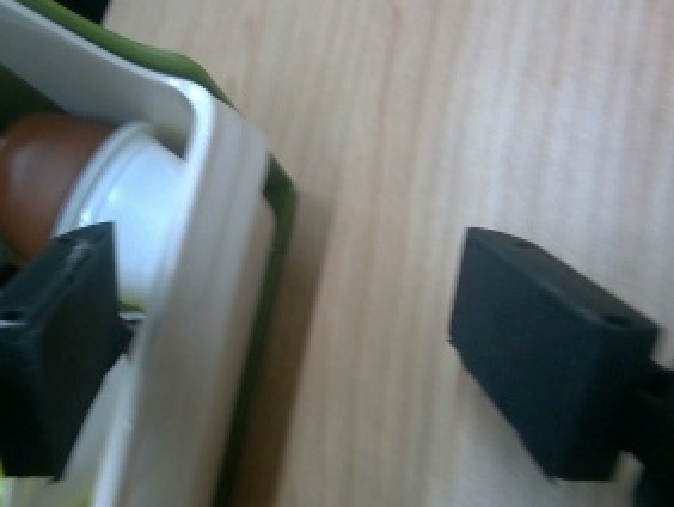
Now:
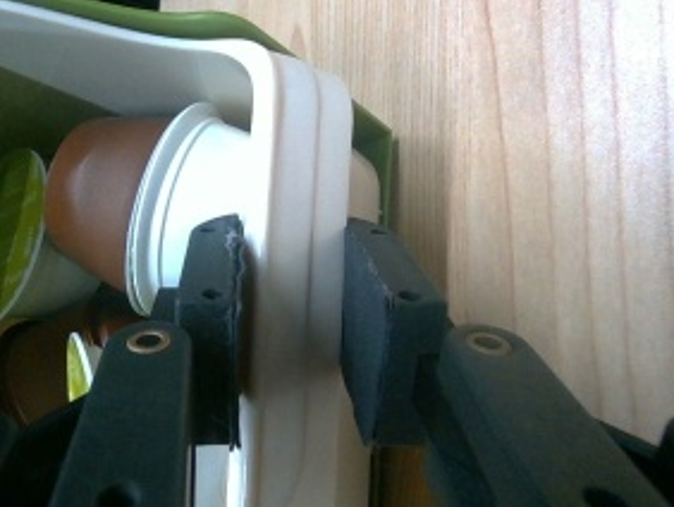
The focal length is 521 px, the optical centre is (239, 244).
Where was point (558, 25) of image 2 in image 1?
[428, 134]
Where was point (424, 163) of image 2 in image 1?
[314, 217]
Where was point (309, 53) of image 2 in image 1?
[238, 103]
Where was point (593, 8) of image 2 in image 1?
[452, 129]
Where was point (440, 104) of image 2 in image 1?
[336, 171]
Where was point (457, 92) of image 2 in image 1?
[350, 165]
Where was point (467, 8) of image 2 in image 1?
[369, 103]
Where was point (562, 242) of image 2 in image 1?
[403, 295]
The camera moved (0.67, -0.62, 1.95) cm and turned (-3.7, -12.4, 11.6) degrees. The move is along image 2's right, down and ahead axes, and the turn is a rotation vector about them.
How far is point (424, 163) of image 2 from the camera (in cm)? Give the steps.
Match in image 1: (314, 217)
Lens distortion: small
Without the rotation = (314, 217) rotated by (3.7, 12.4, -11.6) degrees = (424, 153)
Disparity in y = 153 - 163 = -10 px
Pixels from centre = 153 - 244 = -91 px
Depth = (focal length * move down - pixels from centre * move ahead) / disparity = (521 * (-0.62) - (-91) * 1.95) / (-10) = (-323.02 - (-177.45)) / (-10) = -145.57 / (-10) = 14.6 cm
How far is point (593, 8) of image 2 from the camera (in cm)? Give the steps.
Match in image 1: (452, 129)
Lens distortion: small
Without the rotation = (452, 129) rotated by (3.7, 12.4, -11.6) degrees = (567, 18)
Disparity in x = 567 - 593 = -26 px
Pixels from centre = 567 - 239 = 328 px
Depth = (focal length * move right - pixels from centre * move ahead) / disparity = (521 * 0.67 - 328 * 1.95) / (-26) = (349.07 - 639.6) / (-26) = -290.53 / (-26) = 11.2 cm
